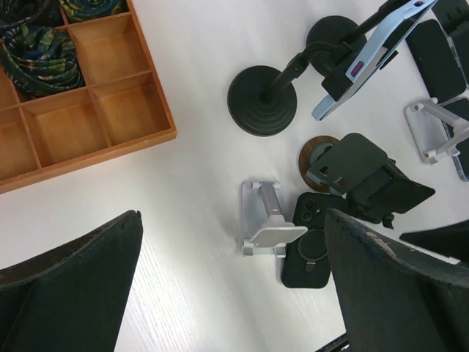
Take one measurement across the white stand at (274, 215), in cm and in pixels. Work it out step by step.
Actual span ≈ 11.0 cm
Opposite edges: (274, 182), (274, 254)
Span in pixels = 254 − 182 = 72 px
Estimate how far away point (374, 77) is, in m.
0.557
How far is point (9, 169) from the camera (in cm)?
41.3
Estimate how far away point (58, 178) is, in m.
0.429
